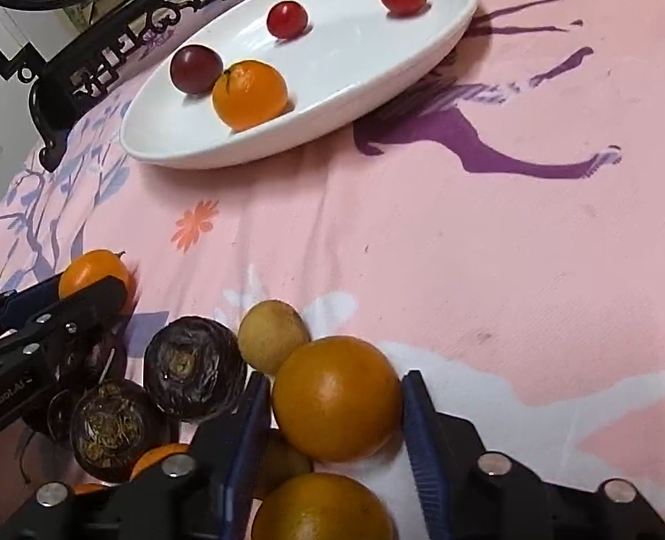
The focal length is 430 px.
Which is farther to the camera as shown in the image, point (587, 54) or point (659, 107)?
point (587, 54)

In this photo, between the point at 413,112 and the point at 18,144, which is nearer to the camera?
the point at 413,112

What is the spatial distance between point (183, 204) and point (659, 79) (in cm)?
26.4

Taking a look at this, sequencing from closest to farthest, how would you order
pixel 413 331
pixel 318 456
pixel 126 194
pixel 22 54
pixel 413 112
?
1. pixel 318 456
2. pixel 413 331
3. pixel 413 112
4. pixel 126 194
5. pixel 22 54

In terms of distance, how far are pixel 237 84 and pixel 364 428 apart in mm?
181

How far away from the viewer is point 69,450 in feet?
0.562

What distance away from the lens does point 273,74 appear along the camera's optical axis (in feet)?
0.693

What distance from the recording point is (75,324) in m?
0.166

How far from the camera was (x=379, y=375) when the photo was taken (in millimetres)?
109

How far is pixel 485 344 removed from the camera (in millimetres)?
127

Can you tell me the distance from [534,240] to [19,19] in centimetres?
156.0

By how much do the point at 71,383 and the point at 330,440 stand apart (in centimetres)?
13.8

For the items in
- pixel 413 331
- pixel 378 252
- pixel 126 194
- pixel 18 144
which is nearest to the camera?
pixel 413 331

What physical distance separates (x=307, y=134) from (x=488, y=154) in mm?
79

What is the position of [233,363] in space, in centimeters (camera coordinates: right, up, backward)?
(-3.5, -3.3, -14.5)

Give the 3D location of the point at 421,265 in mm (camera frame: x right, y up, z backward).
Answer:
(32, 2, -152)

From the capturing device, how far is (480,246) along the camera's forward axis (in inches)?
5.76

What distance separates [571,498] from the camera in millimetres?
67

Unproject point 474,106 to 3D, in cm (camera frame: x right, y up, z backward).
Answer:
(6.7, 7.7, -18.5)

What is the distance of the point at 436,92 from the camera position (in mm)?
200

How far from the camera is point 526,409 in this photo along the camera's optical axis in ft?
0.363

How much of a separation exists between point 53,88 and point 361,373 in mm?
516

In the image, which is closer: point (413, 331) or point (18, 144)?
point (413, 331)
